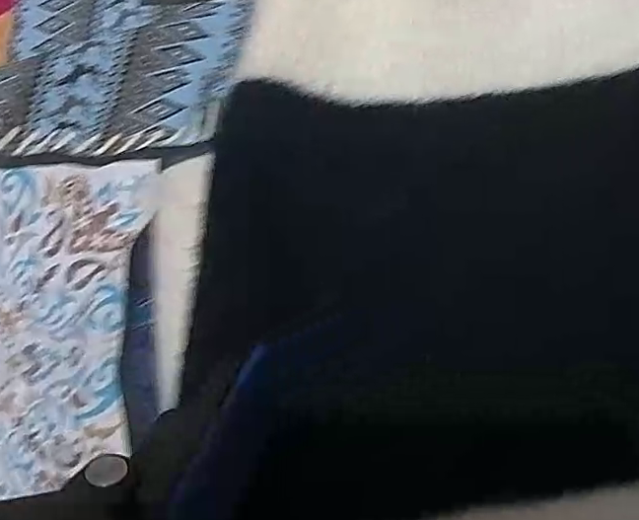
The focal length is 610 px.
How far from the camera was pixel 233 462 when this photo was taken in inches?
3.63

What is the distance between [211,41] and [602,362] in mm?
248

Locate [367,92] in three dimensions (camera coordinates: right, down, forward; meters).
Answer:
(0.011, -0.039, 0.139)

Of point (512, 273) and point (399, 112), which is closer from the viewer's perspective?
point (512, 273)

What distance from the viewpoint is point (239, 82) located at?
5.80 inches

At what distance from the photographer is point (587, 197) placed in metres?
0.112

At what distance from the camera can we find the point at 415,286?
0.374 feet

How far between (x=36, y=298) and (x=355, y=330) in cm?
15.9

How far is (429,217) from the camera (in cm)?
12.0

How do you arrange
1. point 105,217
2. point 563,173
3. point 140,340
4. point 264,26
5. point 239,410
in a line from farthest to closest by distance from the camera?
1. point 105,217
2. point 140,340
3. point 264,26
4. point 563,173
5. point 239,410

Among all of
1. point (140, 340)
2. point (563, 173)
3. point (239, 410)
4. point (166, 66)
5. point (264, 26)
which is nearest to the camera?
point (239, 410)

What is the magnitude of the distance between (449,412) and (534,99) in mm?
73

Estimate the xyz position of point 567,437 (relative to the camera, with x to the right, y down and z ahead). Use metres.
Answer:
(0.042, 0.032, 0.097)

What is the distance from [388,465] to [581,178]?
2.69 inches

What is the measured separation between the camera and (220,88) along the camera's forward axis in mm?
254

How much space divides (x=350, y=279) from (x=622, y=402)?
0.184 ft

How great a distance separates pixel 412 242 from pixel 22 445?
0.559 feet

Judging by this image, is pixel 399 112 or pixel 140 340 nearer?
pixel 399 112

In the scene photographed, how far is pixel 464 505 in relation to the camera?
0.097m

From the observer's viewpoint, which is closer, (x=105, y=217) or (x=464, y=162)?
(x=464, y=162)

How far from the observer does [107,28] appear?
31.1 cm

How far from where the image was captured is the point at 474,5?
0.144 m

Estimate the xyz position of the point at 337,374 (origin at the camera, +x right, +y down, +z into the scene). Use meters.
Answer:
(0.003, 0.021, 0.110)
